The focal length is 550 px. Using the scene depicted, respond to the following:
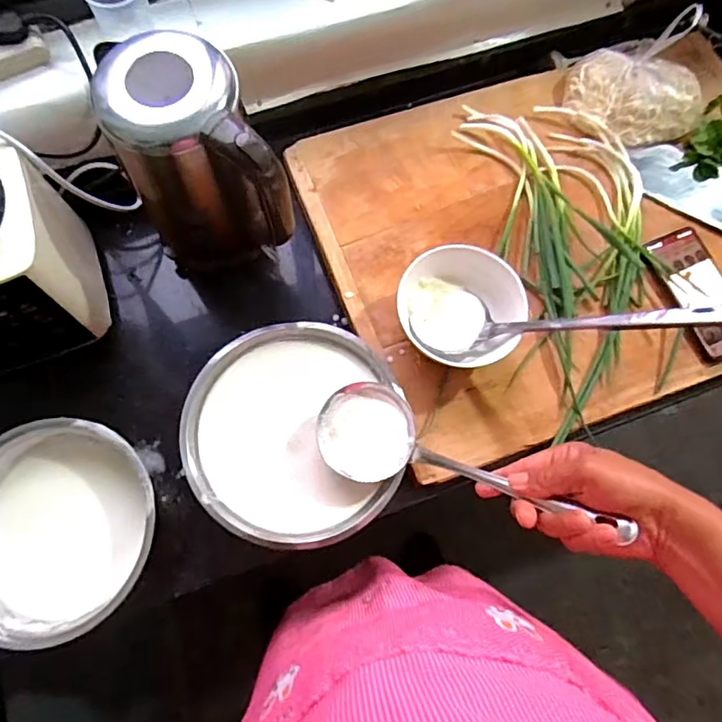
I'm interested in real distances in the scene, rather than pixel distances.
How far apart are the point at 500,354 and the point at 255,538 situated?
12.70 inches

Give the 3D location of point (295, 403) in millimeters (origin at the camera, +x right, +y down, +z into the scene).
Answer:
(-77, 49, 641)

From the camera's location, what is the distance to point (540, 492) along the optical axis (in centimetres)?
47.7

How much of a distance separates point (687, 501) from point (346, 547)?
1069mm

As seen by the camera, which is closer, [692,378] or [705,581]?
[705,581]

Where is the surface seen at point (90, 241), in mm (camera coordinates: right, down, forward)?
(-340, -150, 676)

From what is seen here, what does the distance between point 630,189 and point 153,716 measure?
1.312 m

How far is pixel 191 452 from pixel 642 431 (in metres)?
1.360

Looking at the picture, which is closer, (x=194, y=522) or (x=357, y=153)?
(x=194, y=522)

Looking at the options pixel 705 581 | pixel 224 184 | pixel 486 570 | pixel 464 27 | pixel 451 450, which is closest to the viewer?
pixel 705 581

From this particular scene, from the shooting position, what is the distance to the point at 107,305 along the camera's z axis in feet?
2.209

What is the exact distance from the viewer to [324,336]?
644 millimetres

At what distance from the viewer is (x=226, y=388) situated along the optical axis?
62.7cm

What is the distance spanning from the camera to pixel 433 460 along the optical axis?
57.9 cm

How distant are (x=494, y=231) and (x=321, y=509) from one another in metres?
0.401

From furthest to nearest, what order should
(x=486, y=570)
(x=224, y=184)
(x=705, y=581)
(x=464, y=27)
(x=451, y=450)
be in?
(x=486, y=570) > (x=464, y=27) > (x=451, y=450) > (x=224, y=184) > (x=705, y=581)

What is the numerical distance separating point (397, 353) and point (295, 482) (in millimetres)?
189

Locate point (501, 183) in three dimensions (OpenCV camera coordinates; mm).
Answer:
(181, -230, 715)

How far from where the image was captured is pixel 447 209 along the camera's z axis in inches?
28.09

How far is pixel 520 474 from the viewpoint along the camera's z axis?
1.614ft

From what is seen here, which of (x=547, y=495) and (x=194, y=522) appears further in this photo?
(x=194, y=522)

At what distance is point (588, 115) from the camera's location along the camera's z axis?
732 mm

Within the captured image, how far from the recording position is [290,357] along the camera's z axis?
64.5 cm
